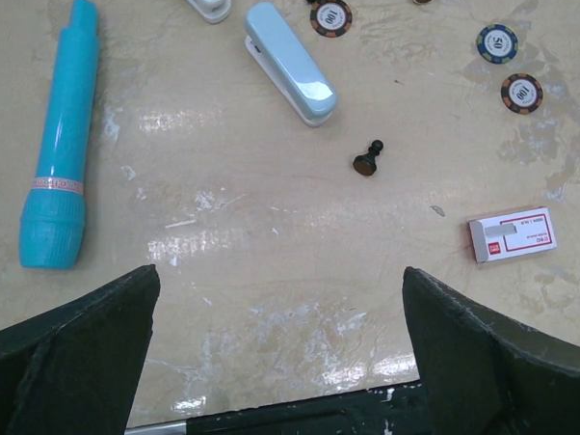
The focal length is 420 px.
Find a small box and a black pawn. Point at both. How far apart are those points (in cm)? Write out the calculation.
Small box: pixel (514, 234), depth ≈ 35.7 cm
Black pawn: pixel (366, 160), depth ≈ 35.4 cm
Difference in the image plane ≈ 14.3 cm
Depth difference = 35.7 - 35.4 = 0.3 cm
Straight-line distance = √(difference in the image plane² + depth difference²) = √(14.3² + 0.3²) = 14.3 cm
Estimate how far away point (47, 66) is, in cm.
36.9
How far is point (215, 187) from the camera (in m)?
0.363
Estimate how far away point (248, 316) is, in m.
0.350
